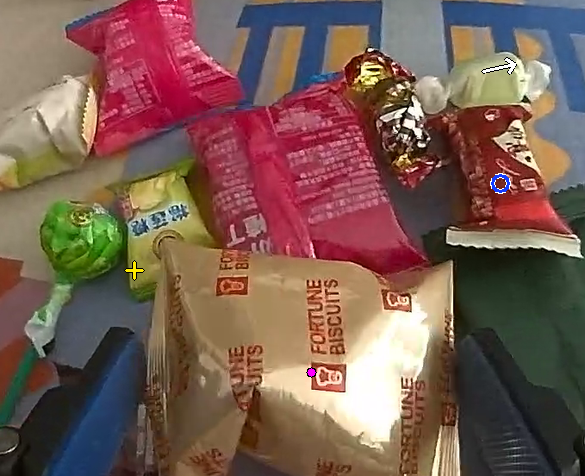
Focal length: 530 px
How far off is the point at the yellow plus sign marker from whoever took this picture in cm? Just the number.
15.1
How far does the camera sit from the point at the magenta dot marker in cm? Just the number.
10.2
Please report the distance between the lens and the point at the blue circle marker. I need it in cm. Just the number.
12.8
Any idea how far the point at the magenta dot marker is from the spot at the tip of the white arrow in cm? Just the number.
11.8
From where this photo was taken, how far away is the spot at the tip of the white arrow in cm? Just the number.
15.4
